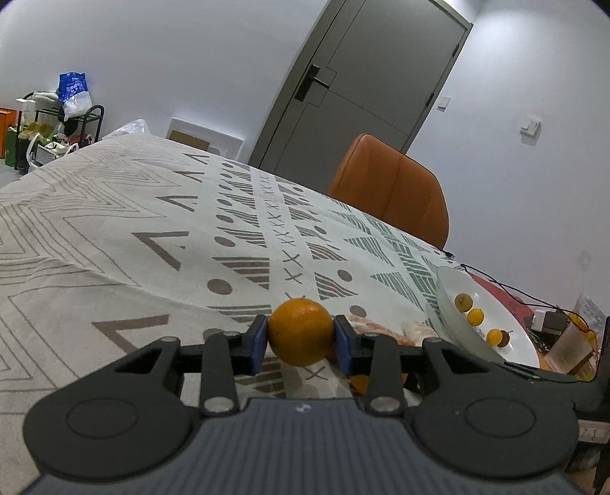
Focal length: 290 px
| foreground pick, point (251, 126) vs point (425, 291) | point (425, 291) |
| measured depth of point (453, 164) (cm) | 130.2 |
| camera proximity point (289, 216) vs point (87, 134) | point (289, 216) |
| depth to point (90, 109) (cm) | 110.2 |
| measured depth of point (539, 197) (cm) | 78.9 |
